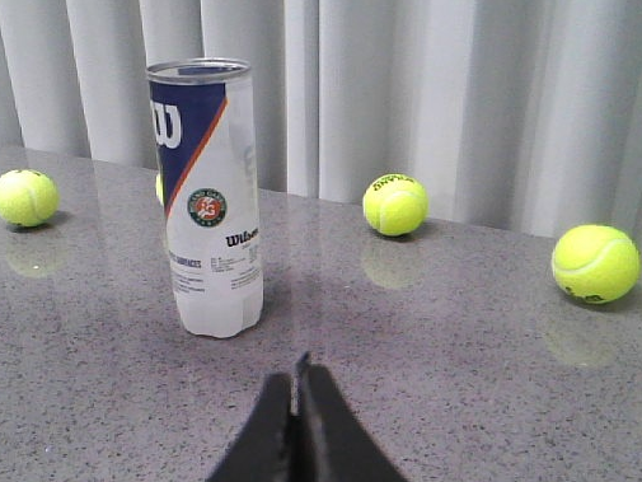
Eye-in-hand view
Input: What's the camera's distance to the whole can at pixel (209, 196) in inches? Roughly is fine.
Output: 17 inches
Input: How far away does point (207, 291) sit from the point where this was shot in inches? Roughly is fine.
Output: 19 inches
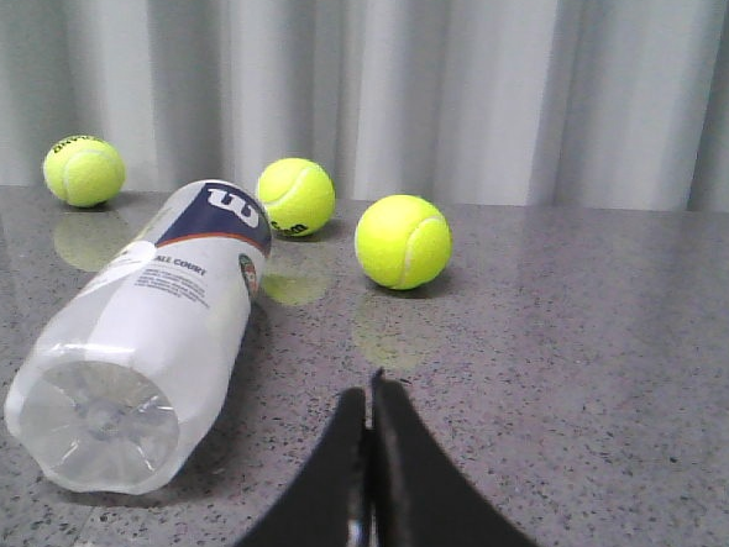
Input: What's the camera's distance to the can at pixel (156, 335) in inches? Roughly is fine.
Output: 9 inches
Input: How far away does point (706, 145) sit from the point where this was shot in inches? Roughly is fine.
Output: 26 inches
